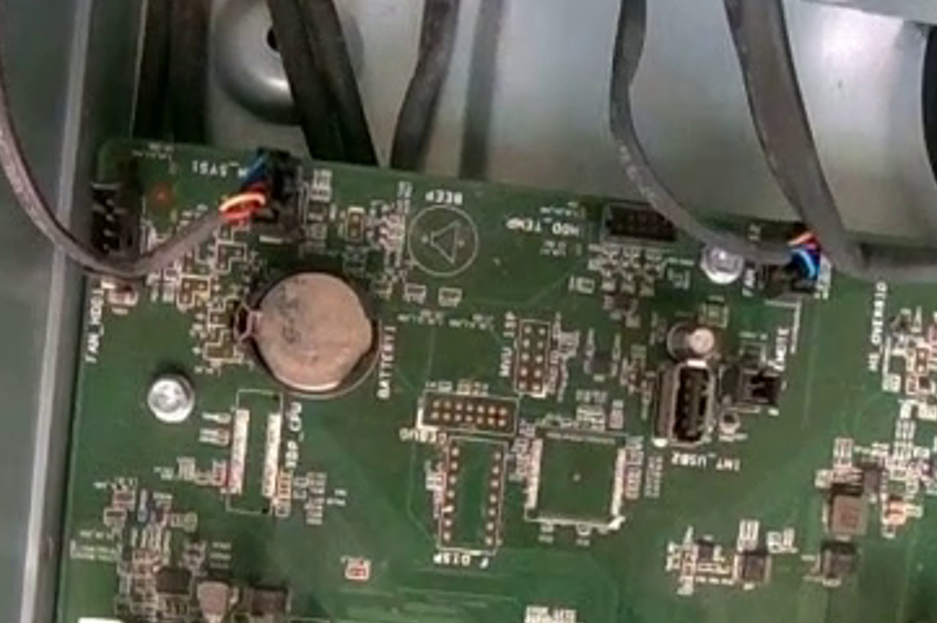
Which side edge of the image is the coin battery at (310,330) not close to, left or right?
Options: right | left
right
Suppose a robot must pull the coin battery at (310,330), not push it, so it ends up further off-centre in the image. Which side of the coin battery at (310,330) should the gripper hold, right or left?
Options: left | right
left
